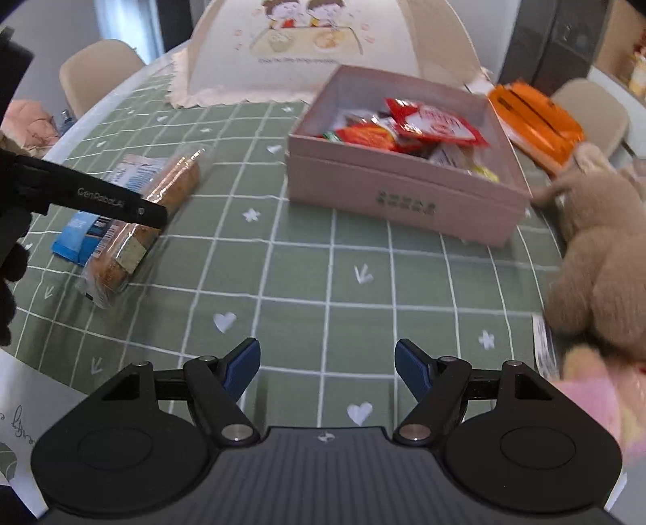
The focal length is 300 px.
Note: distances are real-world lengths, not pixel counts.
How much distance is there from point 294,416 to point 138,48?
129.79 inches

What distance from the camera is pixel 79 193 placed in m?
0.116

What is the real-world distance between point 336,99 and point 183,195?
21.1cm

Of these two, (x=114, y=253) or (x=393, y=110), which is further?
(x=393, y=110)

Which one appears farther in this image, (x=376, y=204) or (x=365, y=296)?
(x=376, y=204)

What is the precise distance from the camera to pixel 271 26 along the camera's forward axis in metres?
0.335

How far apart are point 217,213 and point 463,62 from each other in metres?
0.614

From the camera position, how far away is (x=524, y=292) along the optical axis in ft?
0.723

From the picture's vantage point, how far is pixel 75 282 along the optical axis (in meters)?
0.206

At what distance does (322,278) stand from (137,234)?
159mm

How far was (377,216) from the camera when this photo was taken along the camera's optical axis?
25.1 cm

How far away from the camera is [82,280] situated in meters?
0.208

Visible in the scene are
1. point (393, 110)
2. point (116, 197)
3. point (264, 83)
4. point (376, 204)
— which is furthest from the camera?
point (264, 83)

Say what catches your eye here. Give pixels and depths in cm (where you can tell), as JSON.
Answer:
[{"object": "paper sheet", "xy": [24, 404]}, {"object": "biscuit pack", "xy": [161, 201]}, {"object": "brown plush toy", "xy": [597, 258]}, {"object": "orange pack", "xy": [532, 117], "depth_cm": 30.7}, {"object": "pink box", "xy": [403, 201], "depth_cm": 23.1}]

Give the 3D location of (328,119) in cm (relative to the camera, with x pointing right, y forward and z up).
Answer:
(0.3, 30.8, 17.1)

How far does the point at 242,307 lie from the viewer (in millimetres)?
205

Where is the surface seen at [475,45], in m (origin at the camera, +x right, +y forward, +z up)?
(0.958, 1.350, 1.457)

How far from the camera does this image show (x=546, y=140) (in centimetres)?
29.9
